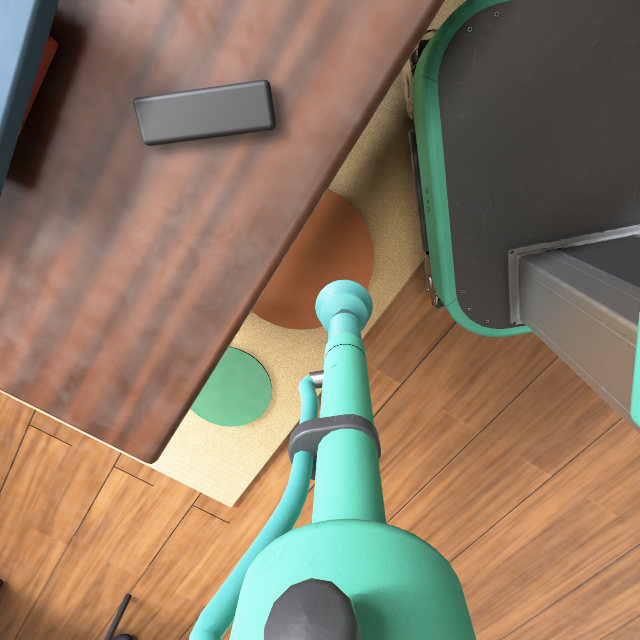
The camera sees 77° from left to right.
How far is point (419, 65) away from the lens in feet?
2.108

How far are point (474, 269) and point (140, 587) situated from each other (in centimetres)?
164.7

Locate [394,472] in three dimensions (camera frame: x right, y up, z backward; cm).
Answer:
(22.7, -46.5, -122.2)

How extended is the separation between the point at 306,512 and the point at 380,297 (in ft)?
2.548

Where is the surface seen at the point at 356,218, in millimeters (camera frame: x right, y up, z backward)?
(83, 231, -913)

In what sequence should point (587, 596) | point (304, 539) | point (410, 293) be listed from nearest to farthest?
1. point (304, 539)
2. point (410, 293)
3. point (587, 596)

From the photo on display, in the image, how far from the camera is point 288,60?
1.267 ft

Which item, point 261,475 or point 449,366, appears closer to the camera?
point 449,366

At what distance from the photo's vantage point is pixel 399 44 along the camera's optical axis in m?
0.376

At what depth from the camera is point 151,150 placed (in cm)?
42.4

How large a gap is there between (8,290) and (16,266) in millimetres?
37

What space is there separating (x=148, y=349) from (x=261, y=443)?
0.747 meters

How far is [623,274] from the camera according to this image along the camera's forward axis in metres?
0.521

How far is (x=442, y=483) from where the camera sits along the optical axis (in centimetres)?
122.9

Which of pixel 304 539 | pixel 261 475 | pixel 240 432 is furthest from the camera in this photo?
pixel 261 475

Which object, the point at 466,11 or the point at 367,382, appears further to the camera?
the point at 466,11

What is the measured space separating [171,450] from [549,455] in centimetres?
112.0

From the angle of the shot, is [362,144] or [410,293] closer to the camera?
[362,144]

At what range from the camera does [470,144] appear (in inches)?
24.64

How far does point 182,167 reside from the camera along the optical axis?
1.409ft

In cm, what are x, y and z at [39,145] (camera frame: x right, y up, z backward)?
(-30.0, 18.7, -42.8)

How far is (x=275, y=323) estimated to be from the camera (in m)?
1.026

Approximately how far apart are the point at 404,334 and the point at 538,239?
43.1cm
